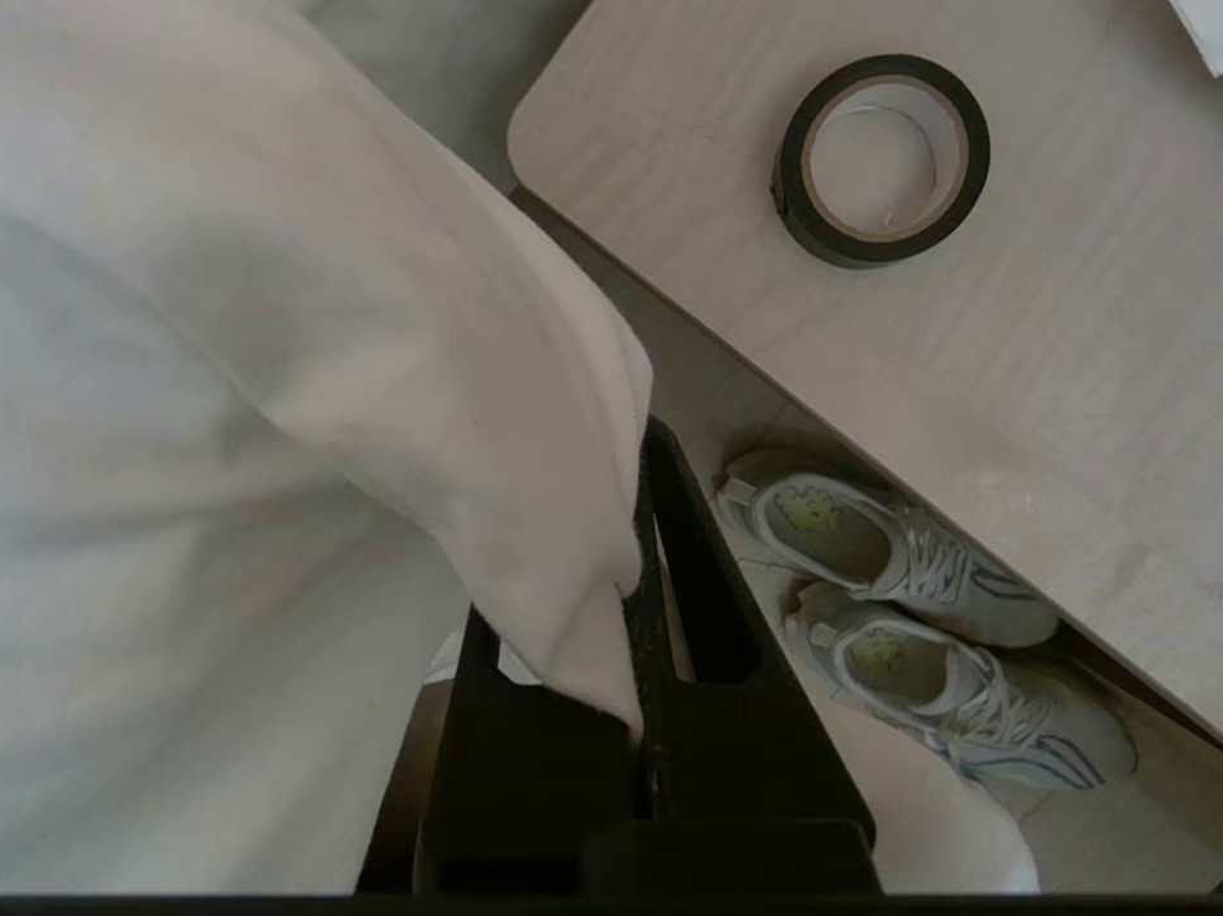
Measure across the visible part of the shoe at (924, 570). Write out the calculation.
Physical size ≈ 35.5 cm
Edge pixels: (727, 472), (1050, 634)
Size in the image = √((1050 - 727)² + (634 - 472)²) = 361 px
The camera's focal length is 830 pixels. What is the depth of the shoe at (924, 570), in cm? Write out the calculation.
Depth = focal length × physical size / size in the image = 830 × 35.5 / 361 = 81.6 cm
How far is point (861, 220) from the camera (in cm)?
28.3
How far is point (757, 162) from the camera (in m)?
0.278
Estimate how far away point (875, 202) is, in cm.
28.2
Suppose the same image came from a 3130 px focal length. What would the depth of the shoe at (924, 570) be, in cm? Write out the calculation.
Depth = focal length × physical size / size in the image = 3130 × 35.5 / 361 = 307.8 cm
